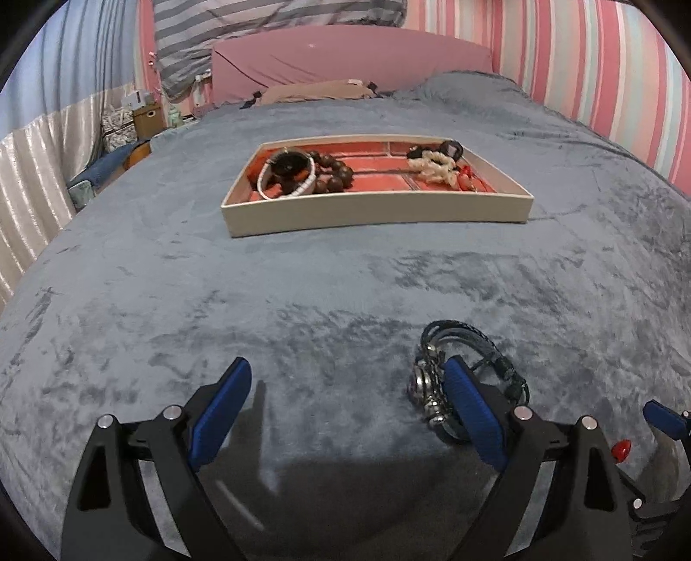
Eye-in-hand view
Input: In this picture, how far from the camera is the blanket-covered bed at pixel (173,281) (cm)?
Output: 19.1 cm
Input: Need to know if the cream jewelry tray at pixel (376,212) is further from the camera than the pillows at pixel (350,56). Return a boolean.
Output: false
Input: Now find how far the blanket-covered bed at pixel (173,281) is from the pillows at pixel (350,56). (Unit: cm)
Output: 181.4 cm
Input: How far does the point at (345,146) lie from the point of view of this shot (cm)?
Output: 40.1 cm
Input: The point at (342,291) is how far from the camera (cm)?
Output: 17.9 cm
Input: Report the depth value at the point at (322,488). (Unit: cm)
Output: 9.3 cm
